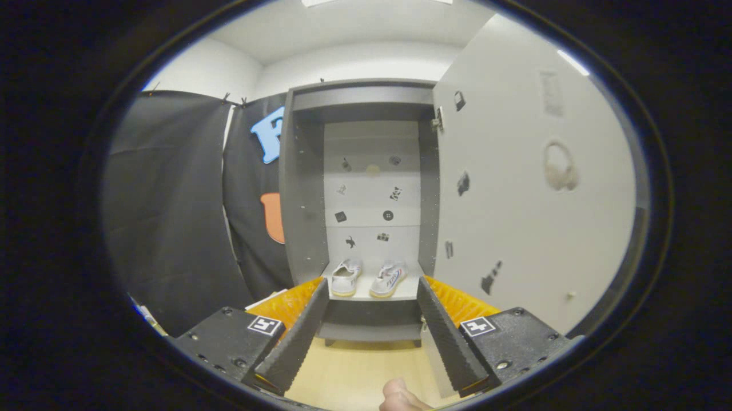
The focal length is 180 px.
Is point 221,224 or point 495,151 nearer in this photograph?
point 495,151

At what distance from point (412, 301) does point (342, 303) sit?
0.956ft

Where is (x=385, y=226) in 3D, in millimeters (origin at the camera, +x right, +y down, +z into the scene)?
(50, 78, 673)

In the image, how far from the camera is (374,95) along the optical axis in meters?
0.350

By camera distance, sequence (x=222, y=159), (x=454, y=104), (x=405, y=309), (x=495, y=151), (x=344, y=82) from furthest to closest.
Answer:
(x=222, y=159)
(x=405, y=309)
(x=344, y=82)
(x=454, y=104)
(x=495, y=151)

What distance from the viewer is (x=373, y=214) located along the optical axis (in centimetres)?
67.1

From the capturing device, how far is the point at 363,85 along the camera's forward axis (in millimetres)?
346

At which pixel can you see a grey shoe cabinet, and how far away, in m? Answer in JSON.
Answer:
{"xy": [366, 108], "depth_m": 0.420}

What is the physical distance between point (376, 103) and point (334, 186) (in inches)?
15.32

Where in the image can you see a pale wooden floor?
(354,371)

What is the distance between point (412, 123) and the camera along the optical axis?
0.636 meters

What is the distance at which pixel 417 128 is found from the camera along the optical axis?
2.088 feet

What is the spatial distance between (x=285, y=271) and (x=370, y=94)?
967 millimetres

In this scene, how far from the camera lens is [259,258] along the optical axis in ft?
2.765

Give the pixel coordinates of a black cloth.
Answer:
(171, 211)

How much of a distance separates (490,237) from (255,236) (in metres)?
1.021

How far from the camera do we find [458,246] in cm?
29.8

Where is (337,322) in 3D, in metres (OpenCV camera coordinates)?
(-0.123, 0.477, 0.529)

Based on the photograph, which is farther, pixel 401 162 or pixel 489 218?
pixel 401 162

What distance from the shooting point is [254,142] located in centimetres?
84.1
